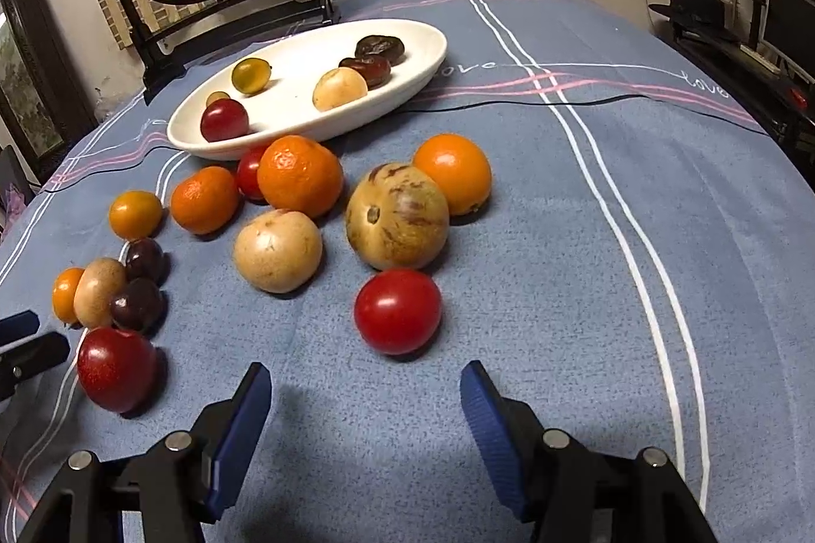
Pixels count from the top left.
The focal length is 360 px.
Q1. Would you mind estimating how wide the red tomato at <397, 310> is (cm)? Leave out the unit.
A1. 3.0

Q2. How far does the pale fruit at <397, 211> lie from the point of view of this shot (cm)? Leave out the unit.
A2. 13.3

